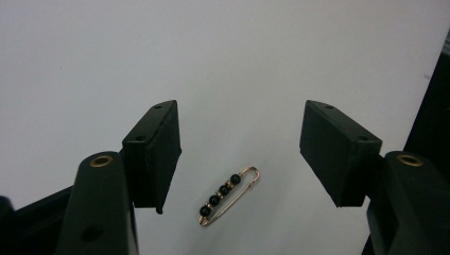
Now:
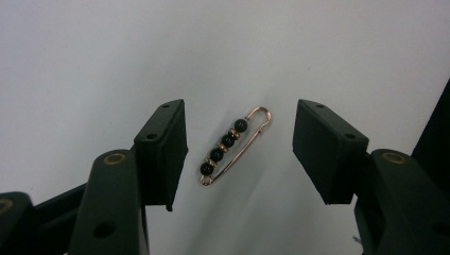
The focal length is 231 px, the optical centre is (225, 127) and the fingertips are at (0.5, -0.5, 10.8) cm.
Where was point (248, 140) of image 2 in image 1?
[240, 192]
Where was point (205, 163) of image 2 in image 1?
[204, 206]
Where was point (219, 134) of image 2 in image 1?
[217, 184]
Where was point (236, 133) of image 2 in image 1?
[231, 185]
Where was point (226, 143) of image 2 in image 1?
[222, 192]
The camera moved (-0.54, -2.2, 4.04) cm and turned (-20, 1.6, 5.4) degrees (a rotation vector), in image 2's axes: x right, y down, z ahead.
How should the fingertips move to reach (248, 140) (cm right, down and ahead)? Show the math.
Same point in image 1: (240, 192)
Lens distortion: small
Corrected for the turn = (240, 192) rotated by (20, -1.6, -5.4) degrees = (235, 108)
Parallax in y = 108 - 140 = -32 px
Pixels from centre = 108 - 127 = -19 px
Depth = (focal length × move down - pixels from centre × move ahead) / parallax = (231 × (-2.2) - (-19) × 4.04) / (-32) = (-508.2 - (-76.76)) / (-32) = -431.44 / (-32) = 13.5 cm
Right of the camera = (x - centre x) × depth / focal length = (248 - 225) × 13.5 / 231 = 1.3 cm
Down from the camera = (y - centre y) × depth / focal length = (140 - 127) × 13.5 / 231 = 0.8 cm
From the fingertips = (right, down, depth) - fingertips = (1.3, 0.8, 13.5) - (0.5, -0.5, 10.8) = (0.8, 1.3, 2.7) cm
Would closing now pinch that exact spot? no
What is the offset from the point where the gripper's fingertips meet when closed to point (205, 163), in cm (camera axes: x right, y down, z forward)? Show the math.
Same point in image 1: (204, 206)
Lens distortion: small
Corrected for the turn = (204, 206) rotated by (20, -1.6, -5.4) degrees = (202, 124)
Parallax in y = 124 - 163 = -39 px
Pixels from centre = 124 - 127 = -3 px
Depth = (focal length × move down - pixels from centre × move ahead) / parallax = (231 × (-2.2) - (-3) × 4.04) / (-39) = (-508.2 - (-12.12)) / (-39) = -496.08 / (-39) = 12.7 cm
Right of the camera = (x - centre x) × depth / focal length = (205 - 225) × 12.7 / 231 = -1.1 cm
Down from the camera = (y - centre y) × depth / focal length = (163 - 127) × 12.7 / 231 = 2.0 cm
From the fingertips = (right, down, depth) - fingertips = (-1.1, 2.0, 12.7) - (0.5, -0.5, 10.8) = (-1.6, 2.5, 1.9) cm
Would closing now pinch that exact spot? no
